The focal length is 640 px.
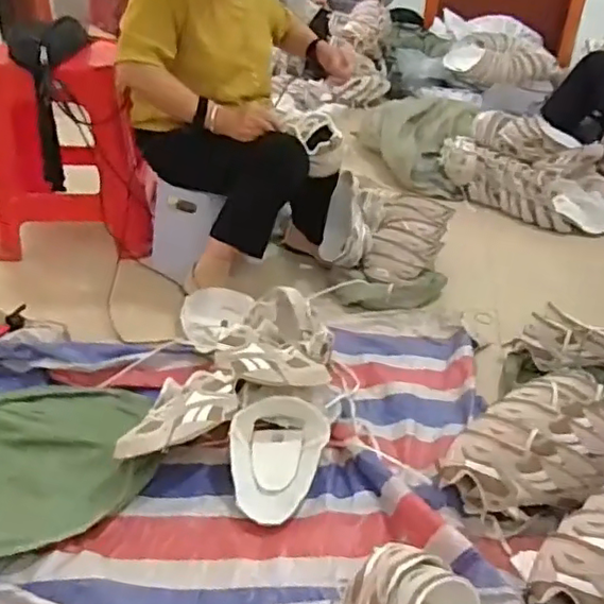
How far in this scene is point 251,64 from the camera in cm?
147.5

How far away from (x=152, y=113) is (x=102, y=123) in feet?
0.72

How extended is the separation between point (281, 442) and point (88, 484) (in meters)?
0.32

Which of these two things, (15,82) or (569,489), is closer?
(569,489)

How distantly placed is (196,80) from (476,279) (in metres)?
0.84

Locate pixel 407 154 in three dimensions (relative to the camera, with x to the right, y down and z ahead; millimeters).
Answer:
(356, -497, 2153)

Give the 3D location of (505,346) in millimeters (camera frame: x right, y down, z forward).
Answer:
(452, 99, 1391)

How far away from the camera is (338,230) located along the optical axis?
1573 mm

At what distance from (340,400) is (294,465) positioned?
6.88 inches

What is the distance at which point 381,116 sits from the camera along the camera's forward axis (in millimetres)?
2273

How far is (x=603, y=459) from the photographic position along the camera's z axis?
1.01 metres

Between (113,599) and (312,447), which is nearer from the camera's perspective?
(113,599)

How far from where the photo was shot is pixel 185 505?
3.458ft

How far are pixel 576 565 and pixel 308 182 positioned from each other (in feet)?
3.45

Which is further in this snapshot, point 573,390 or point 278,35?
point 278,35

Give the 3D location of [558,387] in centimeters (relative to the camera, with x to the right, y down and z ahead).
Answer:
(43.4, 14.5, 105.1)

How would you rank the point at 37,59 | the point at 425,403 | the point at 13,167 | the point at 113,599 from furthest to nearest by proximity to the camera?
the point at 13,167
the point at 37,59
the point at 425,403
the point at 113,599

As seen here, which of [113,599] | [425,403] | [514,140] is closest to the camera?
[113,599]

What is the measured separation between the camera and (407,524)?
0.97 m

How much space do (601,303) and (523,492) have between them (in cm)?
69.5

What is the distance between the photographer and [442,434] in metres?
1.17

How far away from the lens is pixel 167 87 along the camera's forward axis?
1365 mm

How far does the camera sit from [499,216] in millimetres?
2012
